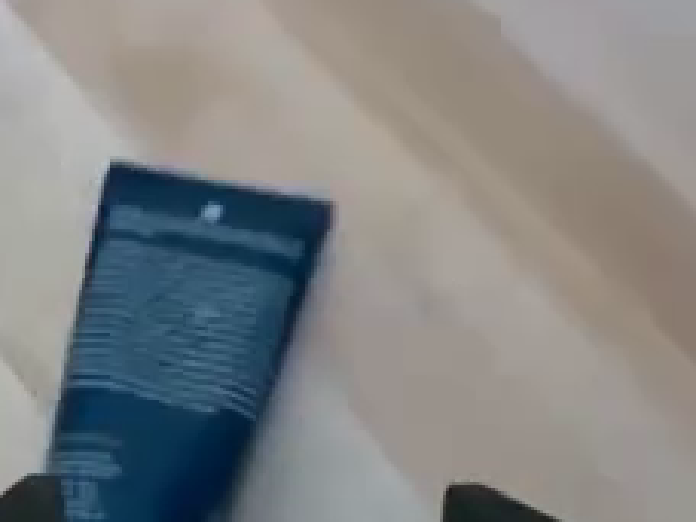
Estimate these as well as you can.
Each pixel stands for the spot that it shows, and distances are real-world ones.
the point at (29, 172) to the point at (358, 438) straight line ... 8.7cm
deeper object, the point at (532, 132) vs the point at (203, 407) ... the point at (532, 132)
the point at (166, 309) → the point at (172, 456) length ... 2.8cm
